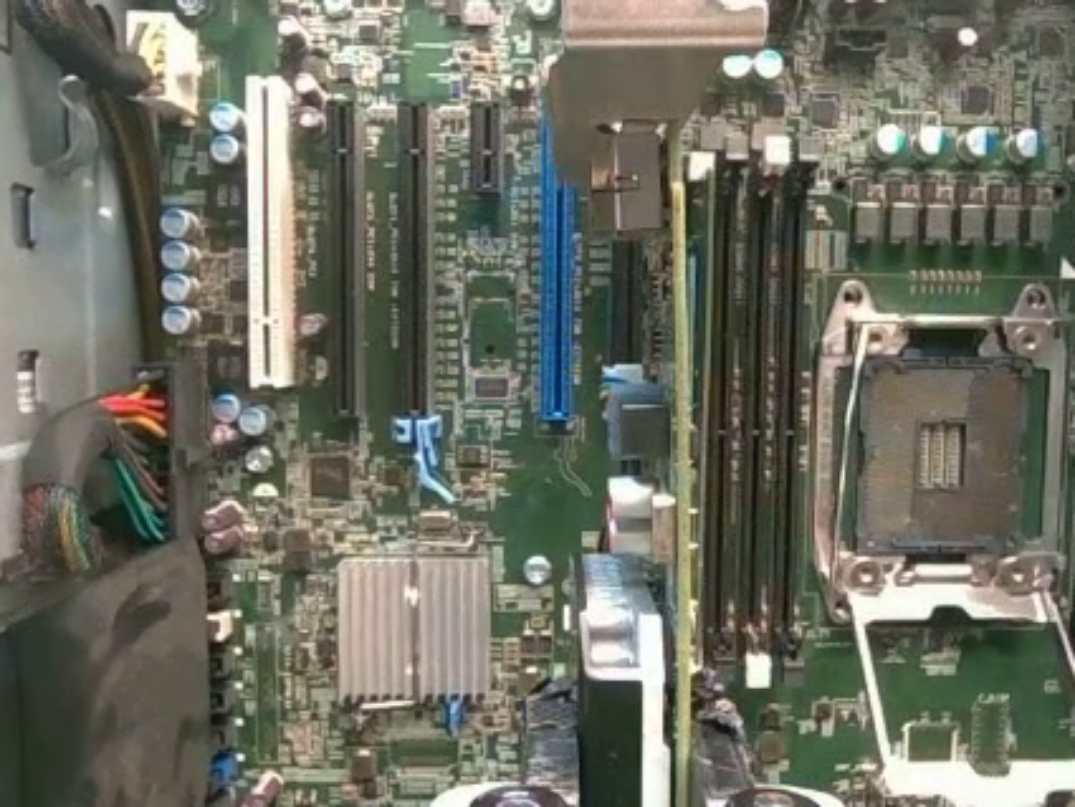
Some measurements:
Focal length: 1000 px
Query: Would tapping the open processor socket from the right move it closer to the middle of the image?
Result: yes
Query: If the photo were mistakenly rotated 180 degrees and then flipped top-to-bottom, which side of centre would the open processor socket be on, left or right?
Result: left
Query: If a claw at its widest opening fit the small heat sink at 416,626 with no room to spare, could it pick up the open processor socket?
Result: no
